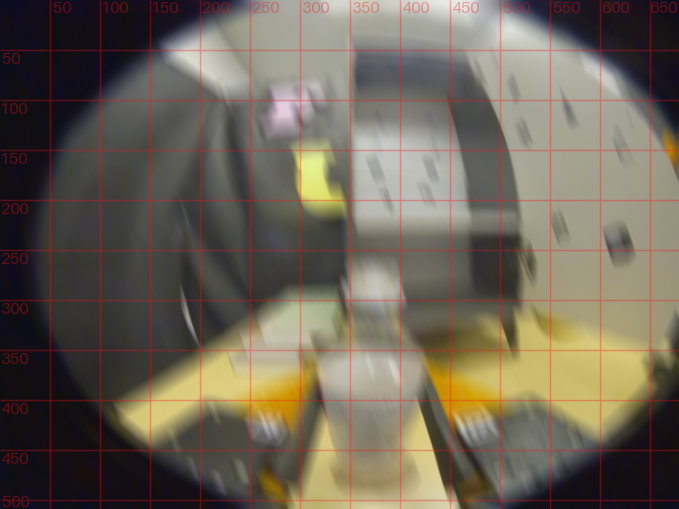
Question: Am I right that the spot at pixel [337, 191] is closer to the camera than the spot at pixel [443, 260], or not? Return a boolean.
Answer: false

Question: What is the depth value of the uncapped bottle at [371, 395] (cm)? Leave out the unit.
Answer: 8.8

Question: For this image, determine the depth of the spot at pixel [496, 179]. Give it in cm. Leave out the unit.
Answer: 44.3

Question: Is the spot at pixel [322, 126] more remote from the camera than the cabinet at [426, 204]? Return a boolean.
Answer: true

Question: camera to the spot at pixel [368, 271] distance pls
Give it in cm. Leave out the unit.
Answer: 11.3

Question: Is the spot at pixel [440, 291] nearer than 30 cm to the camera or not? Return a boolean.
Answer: false

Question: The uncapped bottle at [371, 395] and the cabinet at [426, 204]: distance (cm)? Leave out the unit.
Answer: 66.5

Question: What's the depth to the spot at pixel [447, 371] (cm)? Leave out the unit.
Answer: 37.5

